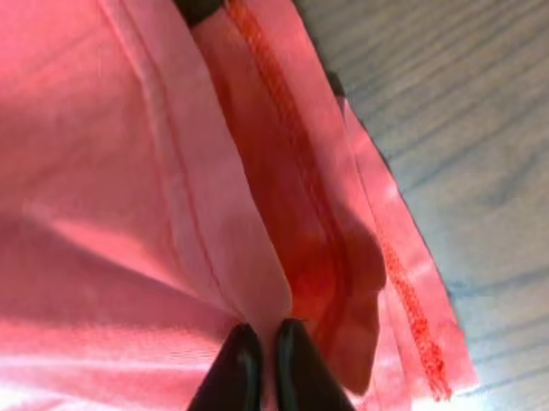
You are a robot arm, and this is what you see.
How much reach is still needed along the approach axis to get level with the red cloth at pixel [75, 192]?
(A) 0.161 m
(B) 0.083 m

B

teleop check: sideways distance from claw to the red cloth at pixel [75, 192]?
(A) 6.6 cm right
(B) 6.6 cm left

B

